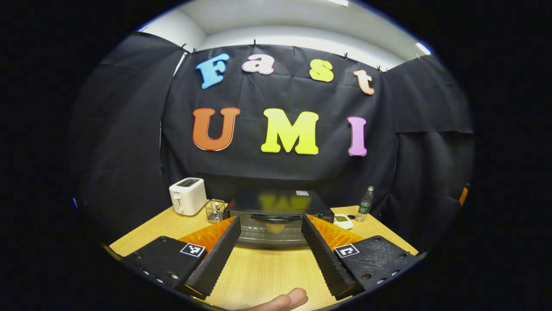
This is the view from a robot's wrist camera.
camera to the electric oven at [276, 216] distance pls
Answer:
The electric oven at [276, 216] lies at roughly 33.3 centimeters from the camera.
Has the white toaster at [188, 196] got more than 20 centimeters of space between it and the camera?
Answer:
yes
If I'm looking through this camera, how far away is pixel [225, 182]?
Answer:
Looking through the camera, pixel [225, 182] is about 73.5 centimeters away.
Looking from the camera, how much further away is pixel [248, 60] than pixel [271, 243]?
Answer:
The distance from the camera to pixel [248, 60] exceeds that to pixel [271, 243] by 34.7 centimeters.
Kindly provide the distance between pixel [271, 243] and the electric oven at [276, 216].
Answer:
The straight-line distance between pixel [271, 243] and the electric oven at [276, 216] is 15.0 centimeters.
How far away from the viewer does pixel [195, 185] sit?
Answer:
The picture puts pixel [195, 185] at a depth of 55.6 centimeters.
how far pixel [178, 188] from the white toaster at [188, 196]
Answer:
Straight-line distance, pixel [178, 188] to the white toaster at [188, 196]: 5.8 centimeters.
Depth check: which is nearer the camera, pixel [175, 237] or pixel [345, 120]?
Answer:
Comparing pixel [175, 237] and pixel [345, 120], the smaller distance from the camera belongs to pixel [175, 237].
